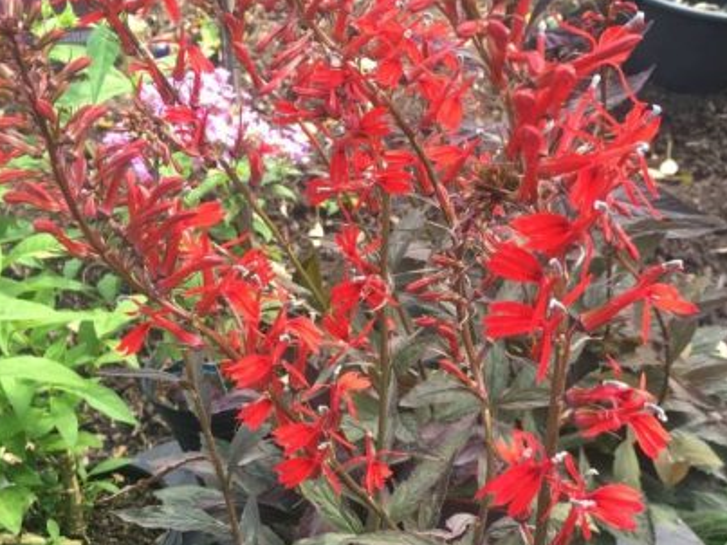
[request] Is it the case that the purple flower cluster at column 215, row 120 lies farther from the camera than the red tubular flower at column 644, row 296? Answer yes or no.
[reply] Yes
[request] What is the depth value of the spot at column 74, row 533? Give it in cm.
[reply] 147.3 centimetres
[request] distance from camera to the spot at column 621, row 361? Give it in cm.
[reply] 138.5 centimetres
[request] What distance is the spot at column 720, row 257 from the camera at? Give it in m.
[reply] 2.259 metres
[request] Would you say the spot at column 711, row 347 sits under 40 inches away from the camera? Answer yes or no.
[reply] No
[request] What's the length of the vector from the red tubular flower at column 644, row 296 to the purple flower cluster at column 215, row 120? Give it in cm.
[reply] 72.4 centimetres
